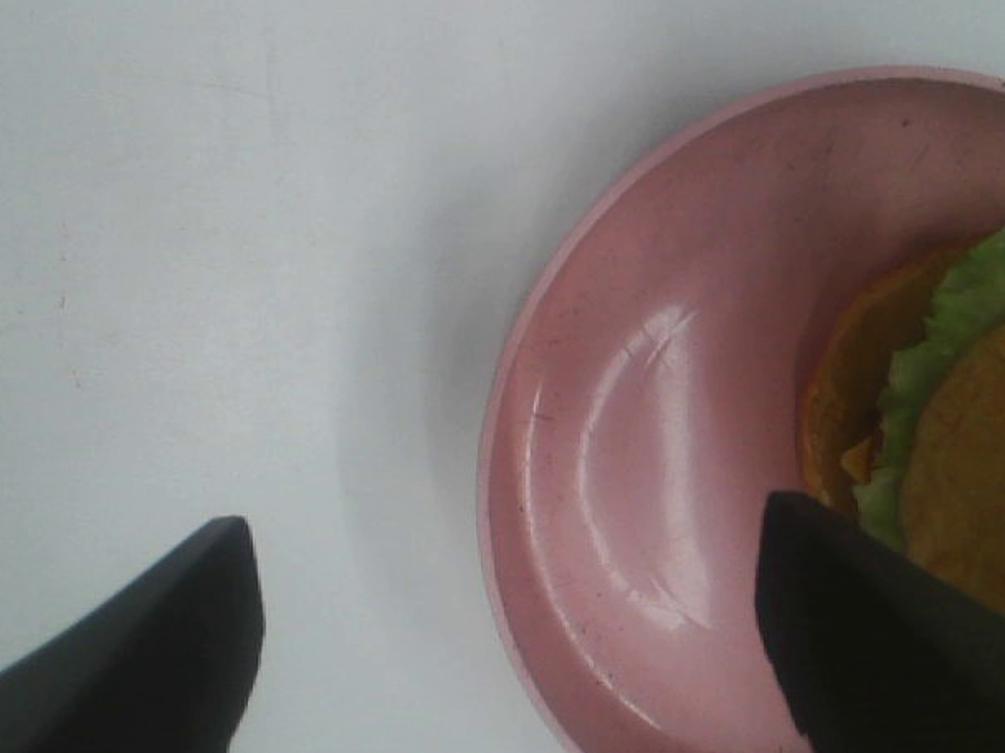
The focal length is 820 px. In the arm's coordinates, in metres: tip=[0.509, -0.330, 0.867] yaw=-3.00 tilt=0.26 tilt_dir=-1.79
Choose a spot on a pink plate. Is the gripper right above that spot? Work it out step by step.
Pink plate: at (657, 413)
Where the gripper would land: (446, 414)
Offset right in the picture ≈ 0.059 m
Offset up in the picture ≈ 0.000 m
Picture right, in the arm's axes = (cos(yaw), sin(yaw)) = (cos(-3.00), sin(-3.00)) = (-0.990, -0.141)
Picture up, in the arm's axes = (-sin(yaw), cos(yaw)) = (0.141, -0.990)
Move = offset right × picture right + offset up × picture up = 0.059 × (-0.990, -0.141) + 0.000 × (0.141, -0.990) = (-0.058, -0.008) m
New position = tip + move = (0.509, -0.330) + (-0.058, -0.008) = (0.451, -0.338) m
Distance to move = √((-0.058)² + (-0.008)²) = 0.059 m
Lined up (within 0.02 m)? 0.059 ≥ 0.02, so no
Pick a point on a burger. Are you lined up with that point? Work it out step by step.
Burger: at (954, 431)
Where the gripper would land: (446, 414)
Offset right in the picture ≈ 0.098 m
Offset up in the picture ≈ 0.009 m (as if seen from straight overhead; perspective puts the point's pixel below the landing spot)
Picture right, in the arm's axes = (cos(yaw), sin(yaw)) = (cos(-3.00), sin(-3.00)) = (-0.990, -0.141)
Picture up, in the arm's axes = (-sin(yaw), cos(yaw)) = (0.141, -0.990)
Move = offset right × picture right + offset up × picture up = 0.098 × (-0.990, -0.141) + 0.009 × (0.141, -0.990) = (-0.096, -0.023) m
New position = tip + move = (0.509, -0.330) + (-0.096, -0.023) = (0.413, -0.353) m
Distance to move = √((-0.096)² + (-0.023)²) = 0.099 m
Lined up (within 0.02 m)? 0.099 ≥ 0.02, so no
